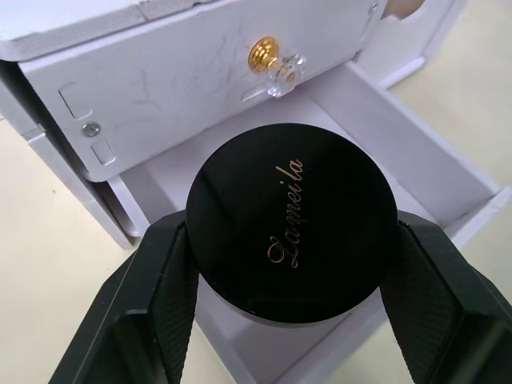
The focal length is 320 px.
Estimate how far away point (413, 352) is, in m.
0.070
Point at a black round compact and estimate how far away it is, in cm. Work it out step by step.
Position in the image: (292, 222)
Edges: (187, 231), (396, 215)
Apparent size = √((396 - 187)² + (231 - 215)²) = 210 px
True size ≈ 5.2 cm
Depth = focal length × true size / apparent size = 320 × 5.2 / 210 = 7.9 cm
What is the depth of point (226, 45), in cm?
10.8
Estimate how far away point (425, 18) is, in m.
0.215
